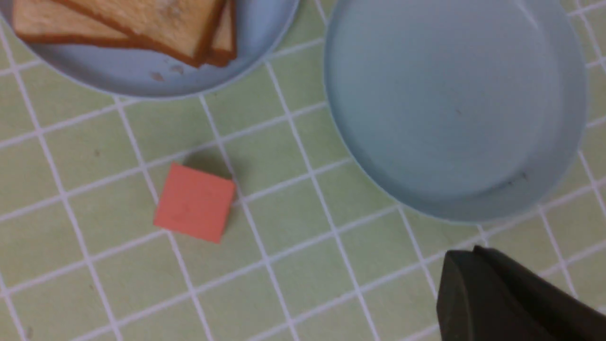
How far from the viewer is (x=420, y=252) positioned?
288mm

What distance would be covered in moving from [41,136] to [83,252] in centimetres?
7.5

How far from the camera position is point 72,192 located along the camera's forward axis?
0.855 feet

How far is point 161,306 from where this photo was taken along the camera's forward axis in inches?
10.29

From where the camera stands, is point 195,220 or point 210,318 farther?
point 210,318

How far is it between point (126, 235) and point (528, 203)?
259 mm

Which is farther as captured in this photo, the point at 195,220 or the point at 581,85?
the point at 581,85

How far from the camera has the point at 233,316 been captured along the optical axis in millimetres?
267

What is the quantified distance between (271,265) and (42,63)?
190mm

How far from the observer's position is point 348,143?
10.72 inches

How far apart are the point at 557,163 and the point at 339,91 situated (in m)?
0.16

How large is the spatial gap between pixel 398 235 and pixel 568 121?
14.7 cm

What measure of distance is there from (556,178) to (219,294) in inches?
9.28

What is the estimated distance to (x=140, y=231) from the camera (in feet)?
0.87

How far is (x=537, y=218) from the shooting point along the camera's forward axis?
0.991ft

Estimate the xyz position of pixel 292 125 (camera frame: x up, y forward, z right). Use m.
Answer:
(0.034, 0.285, -0.009)

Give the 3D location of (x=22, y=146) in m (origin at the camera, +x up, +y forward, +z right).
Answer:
(0.018, 0.259, -0.171)

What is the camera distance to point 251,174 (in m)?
0.28

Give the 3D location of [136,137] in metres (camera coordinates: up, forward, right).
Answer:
(0.024, 0.270, -0.106)

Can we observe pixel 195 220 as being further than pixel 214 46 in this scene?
No

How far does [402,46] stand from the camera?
30.0 centimetres

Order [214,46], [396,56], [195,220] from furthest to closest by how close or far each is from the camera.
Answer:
[396,56]
[214,46]
[195,220]

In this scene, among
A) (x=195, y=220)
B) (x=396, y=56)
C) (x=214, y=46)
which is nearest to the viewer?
(x=195, y=220)
